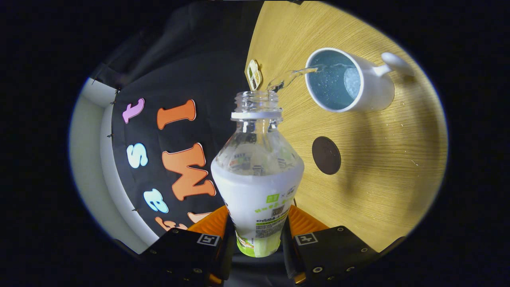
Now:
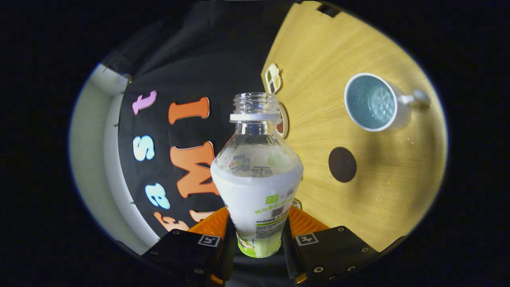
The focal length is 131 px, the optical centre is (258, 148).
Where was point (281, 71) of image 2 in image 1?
[260, 65]
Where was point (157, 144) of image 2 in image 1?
[149, 150]
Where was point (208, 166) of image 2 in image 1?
[200, 167]
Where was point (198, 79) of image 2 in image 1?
[182, 82]
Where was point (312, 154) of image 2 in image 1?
[296, 147]
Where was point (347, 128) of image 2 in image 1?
[325, 115]
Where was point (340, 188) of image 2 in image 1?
[328, 181]
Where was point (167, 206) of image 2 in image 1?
[166, 210]
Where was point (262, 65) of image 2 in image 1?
[244, 63]
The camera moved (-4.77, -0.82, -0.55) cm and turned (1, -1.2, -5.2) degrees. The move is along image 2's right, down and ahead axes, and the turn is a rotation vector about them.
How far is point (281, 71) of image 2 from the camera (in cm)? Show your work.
Match in image 1: (260, 65)
Lens distortion: too large to triangulate
Depth by eye ≈ 44.0 cm
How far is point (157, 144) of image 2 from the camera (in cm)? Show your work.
Match in image 1: (149, 150)
Lens distortion: too large to triangulate
Depth by eye ≈ 66.0 cm
